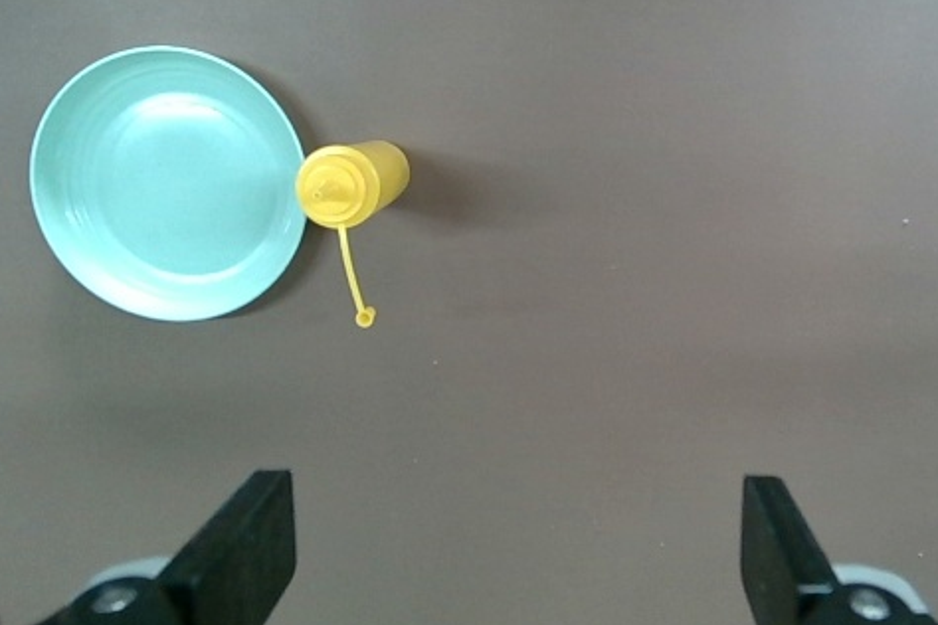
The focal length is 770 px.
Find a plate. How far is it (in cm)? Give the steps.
Location: (167, 155)
Edges: (167, 48), (167, 319)
Size in the image = 319 - 48 = 271 px
Real size ~ 19.7 cm
Depth = focal length * real size / size in the image = 770 * 19.7 / 271 = 56.0 cm
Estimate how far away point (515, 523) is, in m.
0.618
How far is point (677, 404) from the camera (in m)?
0.607
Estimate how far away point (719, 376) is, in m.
0.605
